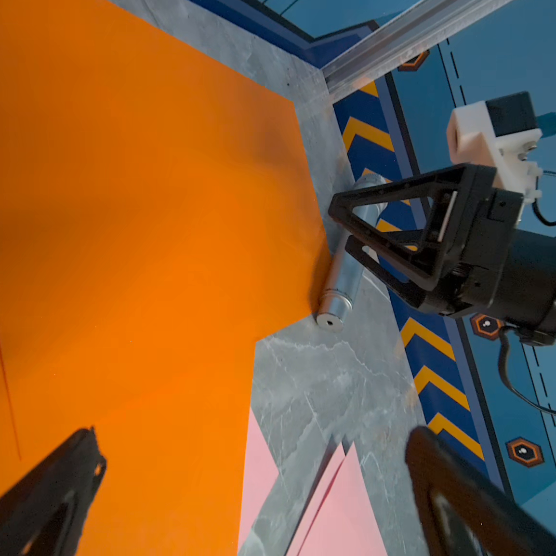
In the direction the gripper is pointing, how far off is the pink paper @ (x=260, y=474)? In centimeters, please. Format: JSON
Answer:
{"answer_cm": 6.5}
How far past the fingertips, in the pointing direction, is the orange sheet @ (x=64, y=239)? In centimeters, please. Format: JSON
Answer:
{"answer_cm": 7.1}
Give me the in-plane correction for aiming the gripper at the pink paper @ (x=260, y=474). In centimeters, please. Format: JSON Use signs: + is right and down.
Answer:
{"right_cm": 0.3, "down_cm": 11.9}
